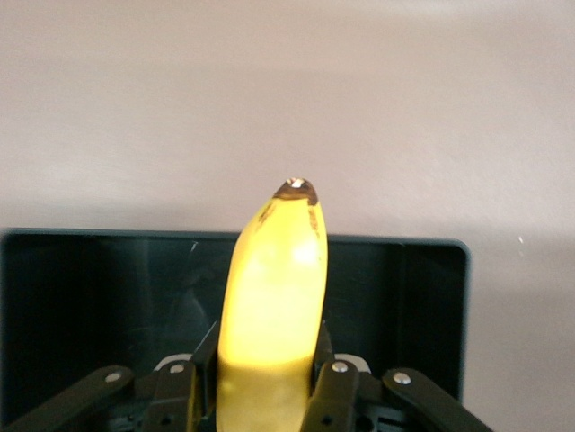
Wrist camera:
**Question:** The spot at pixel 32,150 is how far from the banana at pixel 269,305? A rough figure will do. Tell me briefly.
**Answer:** roughly 32 centimetres

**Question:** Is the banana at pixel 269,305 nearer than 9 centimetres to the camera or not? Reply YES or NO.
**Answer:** NO

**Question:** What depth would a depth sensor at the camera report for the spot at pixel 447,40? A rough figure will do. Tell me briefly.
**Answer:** Somewhere near 33 centimetres.

